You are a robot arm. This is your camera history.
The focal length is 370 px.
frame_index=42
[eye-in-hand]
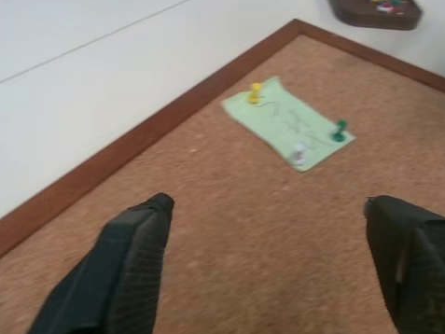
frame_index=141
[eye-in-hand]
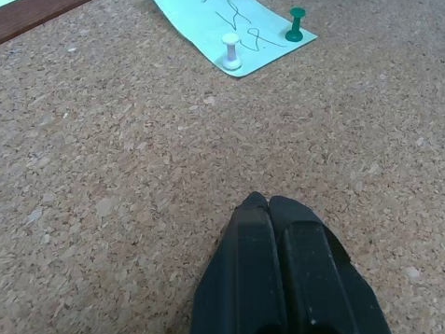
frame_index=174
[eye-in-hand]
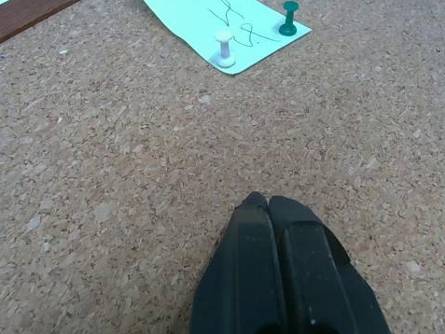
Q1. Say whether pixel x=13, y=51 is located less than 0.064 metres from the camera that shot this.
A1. no

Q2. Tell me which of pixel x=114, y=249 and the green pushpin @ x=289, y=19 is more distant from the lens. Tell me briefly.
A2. The green pushpin @ x=289, y=19, by depth.

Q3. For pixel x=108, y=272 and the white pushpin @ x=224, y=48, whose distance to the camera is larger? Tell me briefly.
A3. The white pushpin @ x=224, y=48 sits farther back.

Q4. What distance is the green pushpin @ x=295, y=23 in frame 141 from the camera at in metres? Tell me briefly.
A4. Close to 0.157 metres.

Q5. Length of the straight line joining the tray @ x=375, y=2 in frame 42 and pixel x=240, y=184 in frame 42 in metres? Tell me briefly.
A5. Around 0.285 metres, point to point.

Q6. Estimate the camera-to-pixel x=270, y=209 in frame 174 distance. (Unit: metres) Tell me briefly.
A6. 0.092 metres or so.

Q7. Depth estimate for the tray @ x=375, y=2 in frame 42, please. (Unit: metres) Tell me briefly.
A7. The camera is 0.371 metres from the tray @ x=375, y=2 in frame 42.

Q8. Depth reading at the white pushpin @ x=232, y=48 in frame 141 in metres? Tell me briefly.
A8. Roughly 0.140 metres from the viewpoint.

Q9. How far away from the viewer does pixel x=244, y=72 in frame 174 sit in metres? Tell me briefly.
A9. About 0.142 metres.

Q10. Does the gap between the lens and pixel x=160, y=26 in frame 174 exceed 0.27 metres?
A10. no

